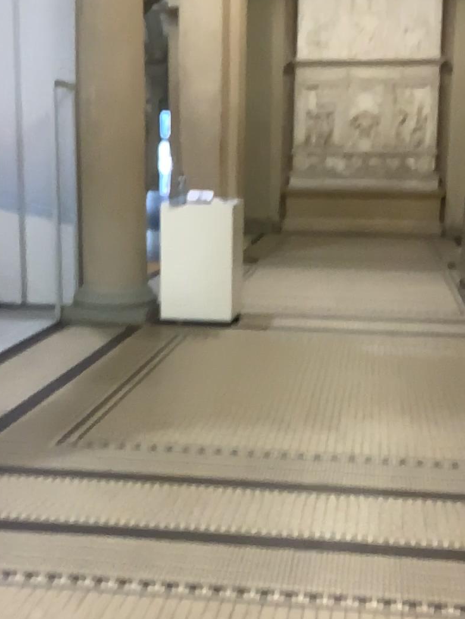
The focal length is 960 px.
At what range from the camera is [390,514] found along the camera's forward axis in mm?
3858

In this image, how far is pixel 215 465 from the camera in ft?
14.5

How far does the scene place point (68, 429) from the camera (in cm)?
490

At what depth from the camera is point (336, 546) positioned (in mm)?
3548

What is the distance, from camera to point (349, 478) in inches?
168

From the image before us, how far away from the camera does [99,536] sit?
3.62 m

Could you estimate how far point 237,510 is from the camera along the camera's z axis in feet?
12.8

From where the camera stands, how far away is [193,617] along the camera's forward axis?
9.83 feet

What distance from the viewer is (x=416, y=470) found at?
435 centimetres
